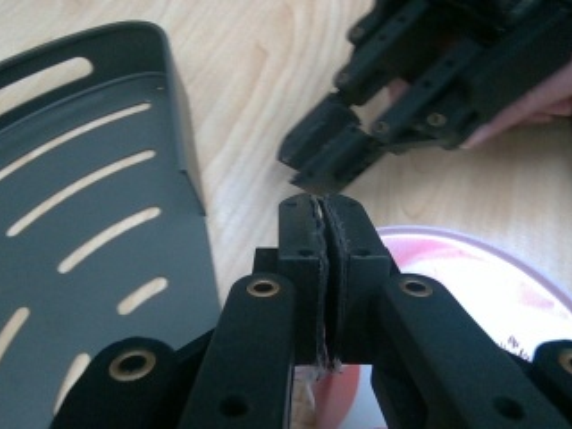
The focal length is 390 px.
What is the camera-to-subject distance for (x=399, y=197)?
0.20 m

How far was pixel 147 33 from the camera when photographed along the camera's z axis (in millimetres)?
226

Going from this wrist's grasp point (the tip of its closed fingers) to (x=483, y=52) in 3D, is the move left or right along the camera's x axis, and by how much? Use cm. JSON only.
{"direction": "right", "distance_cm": 6.2}

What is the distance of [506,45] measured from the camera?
5.26 inches

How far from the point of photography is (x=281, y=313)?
0.216 feet

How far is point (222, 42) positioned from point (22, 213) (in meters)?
0.17

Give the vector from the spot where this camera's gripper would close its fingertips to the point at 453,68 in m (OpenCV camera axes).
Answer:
(0.054, -0.061, 0.030)

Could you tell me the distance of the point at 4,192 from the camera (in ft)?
0.70

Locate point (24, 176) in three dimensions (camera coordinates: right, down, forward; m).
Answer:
(-0.150, -0.022, 0.218)

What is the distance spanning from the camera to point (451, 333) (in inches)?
2.35

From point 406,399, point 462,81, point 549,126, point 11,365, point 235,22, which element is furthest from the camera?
point 235,22

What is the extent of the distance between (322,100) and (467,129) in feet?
0.22

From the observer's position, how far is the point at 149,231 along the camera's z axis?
19.7 cm

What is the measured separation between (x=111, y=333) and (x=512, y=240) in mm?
192

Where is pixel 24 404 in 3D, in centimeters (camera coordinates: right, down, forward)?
(-10.8, 7.9, 15.8)

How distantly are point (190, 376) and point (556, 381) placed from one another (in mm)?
53

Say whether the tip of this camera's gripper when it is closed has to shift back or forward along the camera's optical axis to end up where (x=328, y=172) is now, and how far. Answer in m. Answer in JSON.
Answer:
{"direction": "forward", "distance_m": 0.058}

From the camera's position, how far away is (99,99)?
0.25 metres

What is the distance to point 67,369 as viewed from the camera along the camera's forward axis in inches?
6.47

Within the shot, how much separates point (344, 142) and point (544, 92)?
80 mm

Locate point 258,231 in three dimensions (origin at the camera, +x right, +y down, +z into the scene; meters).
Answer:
(-0.014, 0.009, 0.196)

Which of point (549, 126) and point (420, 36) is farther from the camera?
point (549, 126)

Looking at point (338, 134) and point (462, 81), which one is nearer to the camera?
point (462, 81)

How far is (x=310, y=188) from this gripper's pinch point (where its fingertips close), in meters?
0.07

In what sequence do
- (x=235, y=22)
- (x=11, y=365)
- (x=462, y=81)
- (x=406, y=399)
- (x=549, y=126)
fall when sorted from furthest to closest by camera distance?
(x=235, y=22), (x=549, y=126), (x=11, y=365), (x=462, y=81), (x=406, y=399)

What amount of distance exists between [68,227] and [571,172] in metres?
0.27
